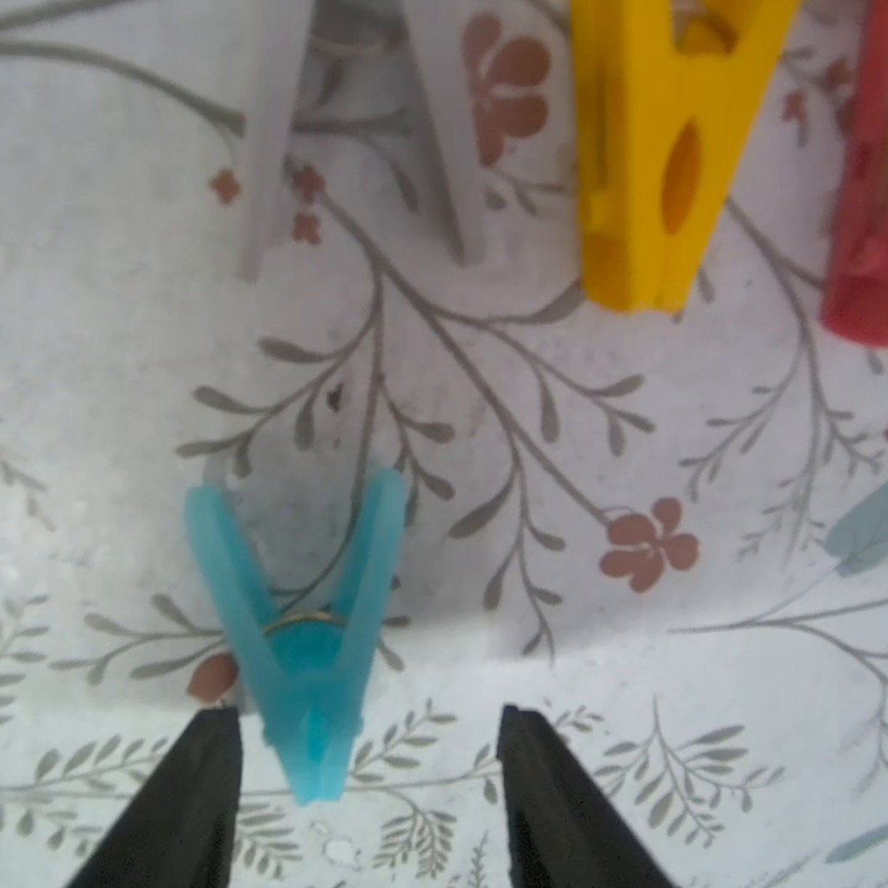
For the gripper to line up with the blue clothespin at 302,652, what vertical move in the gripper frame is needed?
up 0.6 inches
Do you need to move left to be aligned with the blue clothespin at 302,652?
yes
